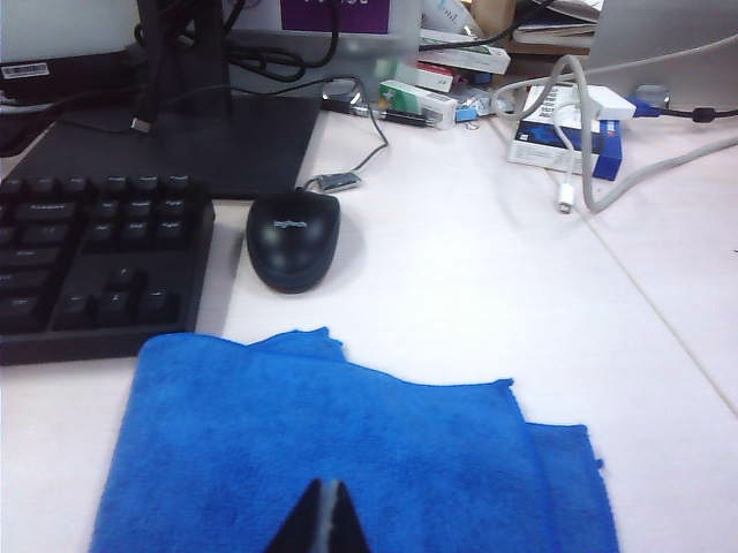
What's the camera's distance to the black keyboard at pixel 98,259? 11.8 inches
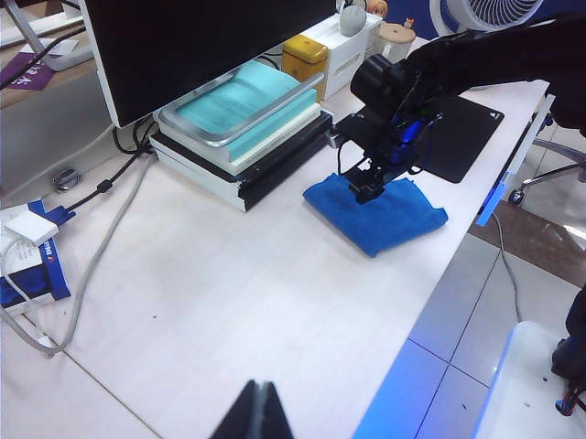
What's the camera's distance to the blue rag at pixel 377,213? 27.4 inches
